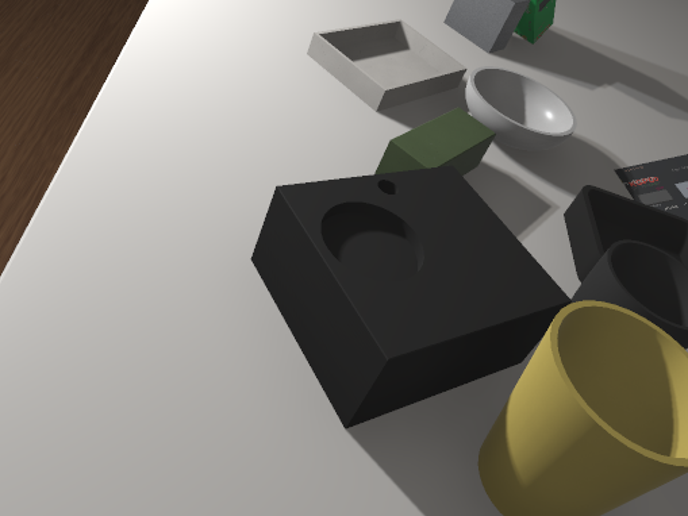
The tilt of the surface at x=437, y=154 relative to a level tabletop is 0 deg.
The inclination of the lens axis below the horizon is 42 deg.
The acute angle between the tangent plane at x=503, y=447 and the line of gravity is 7 deg.
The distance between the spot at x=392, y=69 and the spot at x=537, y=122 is 12.9 cm.
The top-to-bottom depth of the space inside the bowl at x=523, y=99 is 3.1 cm.
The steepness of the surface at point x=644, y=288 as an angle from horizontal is 87 deg.
